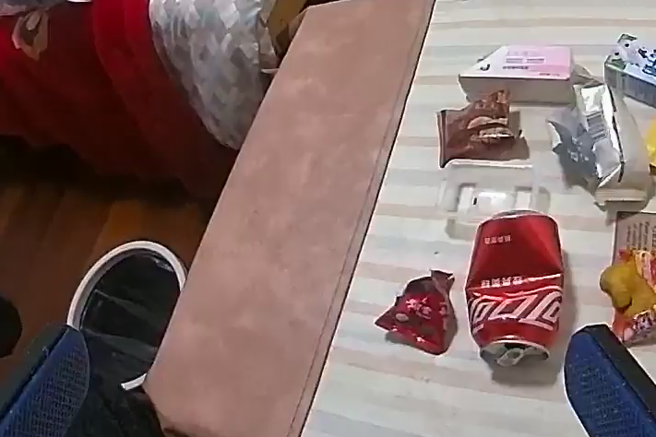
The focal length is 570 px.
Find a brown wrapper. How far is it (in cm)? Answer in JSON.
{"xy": [477, 123], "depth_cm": 51.9}
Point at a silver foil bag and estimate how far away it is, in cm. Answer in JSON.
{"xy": [595, 139], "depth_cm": 44.6}
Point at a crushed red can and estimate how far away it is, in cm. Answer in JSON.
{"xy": [517, 291], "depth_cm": 39.9}
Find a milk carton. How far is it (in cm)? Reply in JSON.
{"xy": [655, 75], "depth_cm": 46.1}
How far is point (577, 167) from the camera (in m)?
0.484
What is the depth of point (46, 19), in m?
1.028
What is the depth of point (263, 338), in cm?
51.5
